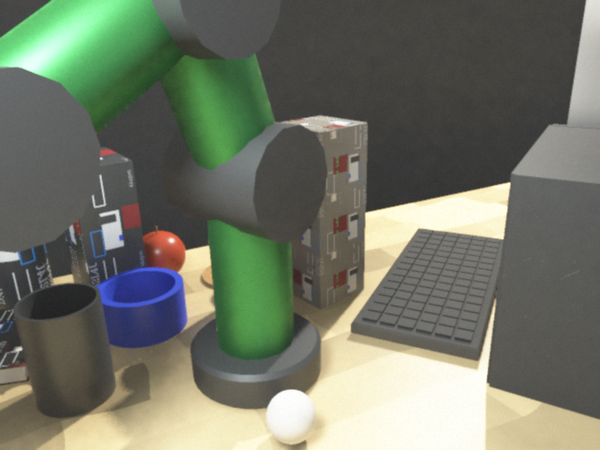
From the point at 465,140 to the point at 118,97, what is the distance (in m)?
1.234

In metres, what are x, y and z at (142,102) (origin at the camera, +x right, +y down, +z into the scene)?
(-0.296, -0.230, 0.989)

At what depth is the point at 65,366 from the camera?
43.0 centimetres

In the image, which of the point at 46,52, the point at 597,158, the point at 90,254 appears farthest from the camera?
the point at 90,254

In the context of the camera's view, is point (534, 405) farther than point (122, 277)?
No

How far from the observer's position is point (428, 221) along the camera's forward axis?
0.868m

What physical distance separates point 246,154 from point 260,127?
0.023 m

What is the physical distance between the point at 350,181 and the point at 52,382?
35.0 centimetres

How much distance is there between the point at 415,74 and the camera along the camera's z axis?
1263mm

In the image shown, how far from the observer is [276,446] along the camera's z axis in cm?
40.9

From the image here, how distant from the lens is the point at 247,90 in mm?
368

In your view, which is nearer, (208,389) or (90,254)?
(208,389)

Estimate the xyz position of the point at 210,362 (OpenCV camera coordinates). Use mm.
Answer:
(-78, 119, 456)

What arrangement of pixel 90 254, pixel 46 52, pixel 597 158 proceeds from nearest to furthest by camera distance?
pixel 46 52, pixel 597 158, pixel 90 254

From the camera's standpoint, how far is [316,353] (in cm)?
47.1

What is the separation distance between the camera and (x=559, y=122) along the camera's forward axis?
1557mm

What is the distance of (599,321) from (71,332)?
1.363 ft

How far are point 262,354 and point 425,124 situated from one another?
1.002 meters

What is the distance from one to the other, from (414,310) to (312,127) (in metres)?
0.224

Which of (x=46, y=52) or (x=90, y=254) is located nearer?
(x=46, y=52)

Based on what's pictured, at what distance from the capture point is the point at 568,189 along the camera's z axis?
38.6 centimetres

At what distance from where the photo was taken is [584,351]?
41.7 cm

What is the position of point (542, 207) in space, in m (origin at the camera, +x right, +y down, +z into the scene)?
(0.184, -0.013, 0.399)
